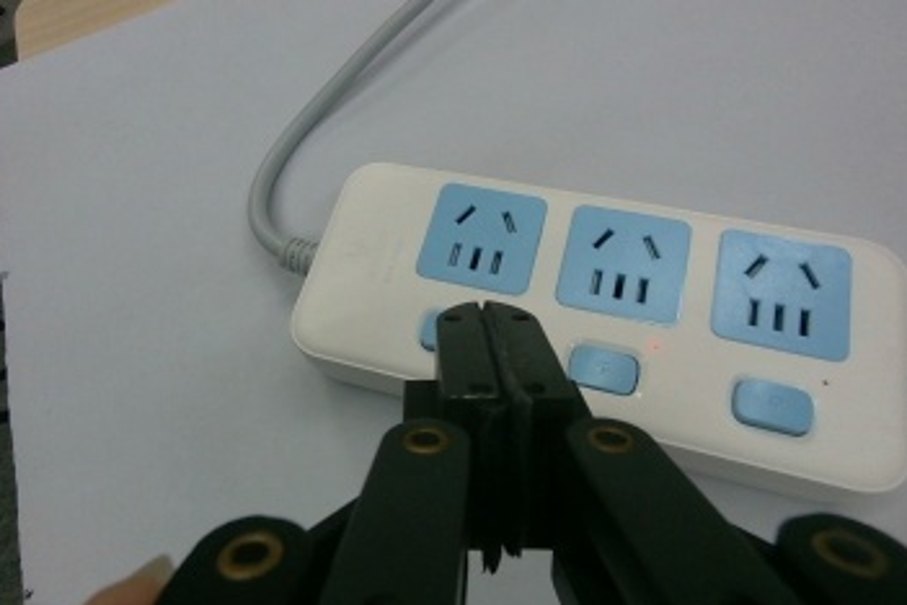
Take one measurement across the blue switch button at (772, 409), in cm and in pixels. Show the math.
Actual size ≈ 1.2 cm
Edge pixels: (767, 430), (779, 385)
Size in pixels = sqrt((779 - 767)^2 + (430 - 385)^2) = 47 px
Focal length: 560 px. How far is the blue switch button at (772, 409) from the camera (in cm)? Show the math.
Depth = focal length * actual size / size in pixels = 560 * 1.2 / 47 = 14.3 cm
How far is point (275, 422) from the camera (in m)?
0.19
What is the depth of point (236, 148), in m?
0.24
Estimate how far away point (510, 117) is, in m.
0.23
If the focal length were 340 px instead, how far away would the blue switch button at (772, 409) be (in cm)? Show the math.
Depth = focal length * actual size / size in pixels = 340 * 1.2 / 47 = 8.7 cm
